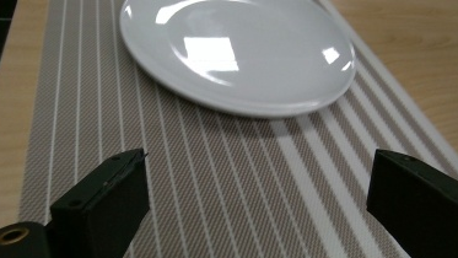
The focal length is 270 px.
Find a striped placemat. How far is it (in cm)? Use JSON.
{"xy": [258, 226], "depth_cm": 15.2}
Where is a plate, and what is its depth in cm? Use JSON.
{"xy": [253, 57], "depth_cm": 23.6}
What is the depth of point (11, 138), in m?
0.154
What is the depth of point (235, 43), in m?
0.241
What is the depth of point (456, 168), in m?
0.207
